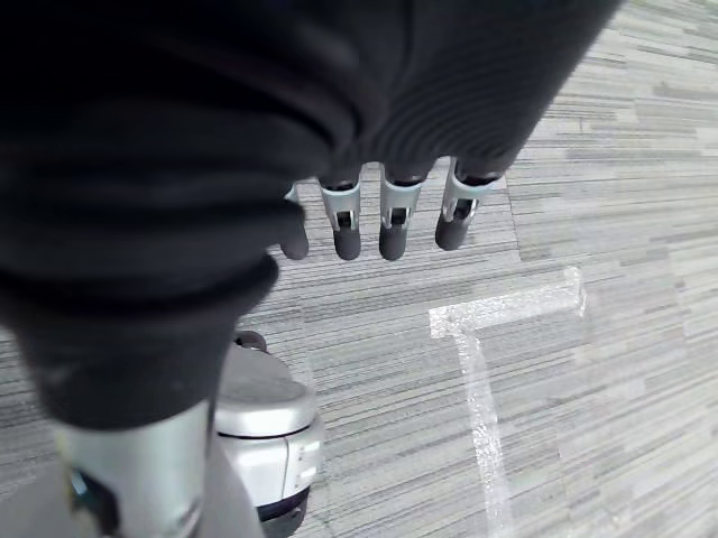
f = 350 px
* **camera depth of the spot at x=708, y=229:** 882 mm
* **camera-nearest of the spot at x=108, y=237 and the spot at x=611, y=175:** the spot at x=108, y=237
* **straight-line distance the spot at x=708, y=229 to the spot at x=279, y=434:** 1178 mm
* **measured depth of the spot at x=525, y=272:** 688 mm
